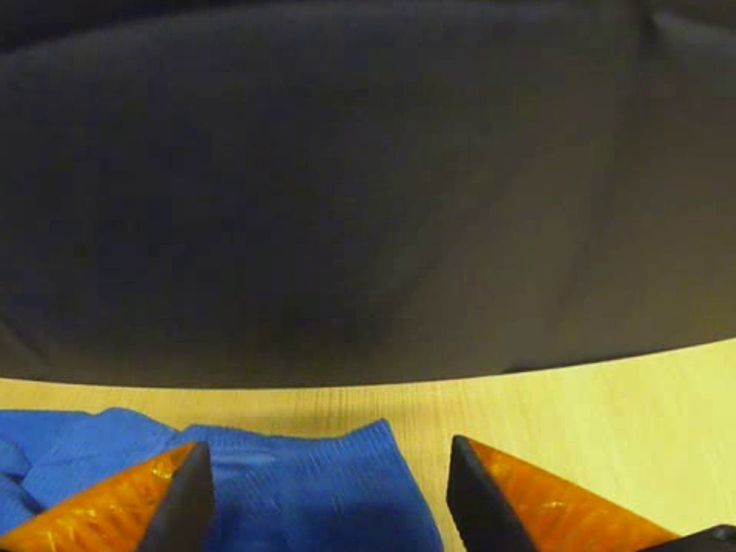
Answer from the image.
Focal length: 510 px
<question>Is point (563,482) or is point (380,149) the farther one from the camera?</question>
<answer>point (380,149)</answer>
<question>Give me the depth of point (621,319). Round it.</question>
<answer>11 inches</answer>
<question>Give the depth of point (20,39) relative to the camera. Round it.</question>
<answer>5 inches</answer>
